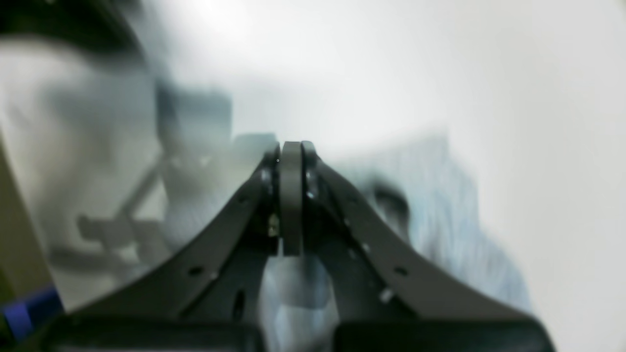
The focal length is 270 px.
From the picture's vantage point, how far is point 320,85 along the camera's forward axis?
144 millimetres

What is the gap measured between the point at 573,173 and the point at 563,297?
7.5 cm

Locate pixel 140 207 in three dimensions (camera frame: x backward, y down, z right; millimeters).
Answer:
(-150, 17, -98)

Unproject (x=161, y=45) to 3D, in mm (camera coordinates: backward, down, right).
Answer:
(-139, -68, -80)

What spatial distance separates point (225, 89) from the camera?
0.143 meters

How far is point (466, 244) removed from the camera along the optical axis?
15.7 cm

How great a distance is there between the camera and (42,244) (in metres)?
0.152

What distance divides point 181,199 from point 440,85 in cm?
15.6

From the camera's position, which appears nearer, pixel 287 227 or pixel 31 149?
pixel 287 227

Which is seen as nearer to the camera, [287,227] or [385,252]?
[385,252]

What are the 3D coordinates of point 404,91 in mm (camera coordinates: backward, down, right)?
(-145, -46, 49)

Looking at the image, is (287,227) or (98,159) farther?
(98,159)

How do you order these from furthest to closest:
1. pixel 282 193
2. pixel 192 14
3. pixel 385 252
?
pixel 192 14, pixel 282 193, pixel 385 252

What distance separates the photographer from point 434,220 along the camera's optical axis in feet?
0.507

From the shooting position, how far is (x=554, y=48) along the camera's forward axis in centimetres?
14.3

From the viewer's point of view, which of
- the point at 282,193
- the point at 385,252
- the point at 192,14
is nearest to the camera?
the point at 385,252

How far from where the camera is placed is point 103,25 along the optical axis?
134 millimetres

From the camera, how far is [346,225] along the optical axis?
0.073m

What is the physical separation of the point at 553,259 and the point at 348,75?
0.162 metres

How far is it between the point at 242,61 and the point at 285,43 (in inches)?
0.95

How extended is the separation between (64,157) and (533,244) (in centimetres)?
27.2

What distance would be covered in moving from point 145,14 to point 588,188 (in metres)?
0.263

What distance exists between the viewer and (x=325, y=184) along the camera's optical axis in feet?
0.299
